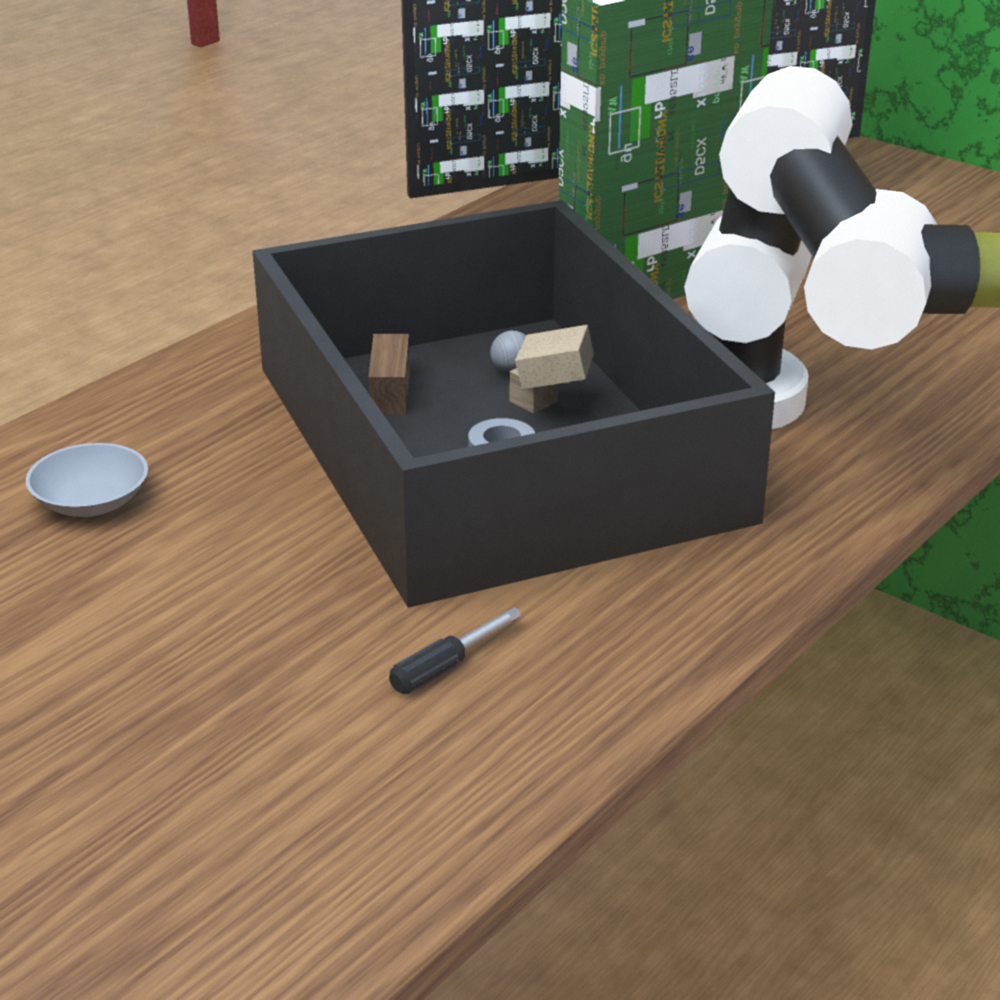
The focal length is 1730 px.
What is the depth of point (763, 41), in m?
1.631
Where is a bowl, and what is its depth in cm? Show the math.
Pixel: (87, 478)
Opposite edges: (26, 480), (143, 480)
Span in pixels = 143 − 26 = 117 px
Physical span ≈ 9.2 cm
Distance from the camera = focal length × physical span / span in pixels = 1730 × 9.2 / 117 = 136.0 cm
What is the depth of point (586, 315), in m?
1.599
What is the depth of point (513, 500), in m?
1.274
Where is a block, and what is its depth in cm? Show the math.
Pixel: (390, 373)
Opposite edges: (369, 374), (408, 374)
Span in pixels = 408 − 369 = 39 px
Physical span ≈ 3.4 cm
Distance from the camera = focal length × physical span / span in pixels = 1730 × 3.4 / 39 = 150.8 cm
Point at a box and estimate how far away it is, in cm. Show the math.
Pixel: (554, 357)
Opposite edges: (516, 363), (592, 351)
Span in pixels = √((592 − 516)² + (363 − 351)²) = 77 px
Physical span ≈ 6.9 cm
Distance from the camera = focal length × physical span / span in pixels = 1730 × 6.9 / 77 = 155.0 cm
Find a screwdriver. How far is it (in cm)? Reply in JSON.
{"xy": [442, 655], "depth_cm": 120.9}
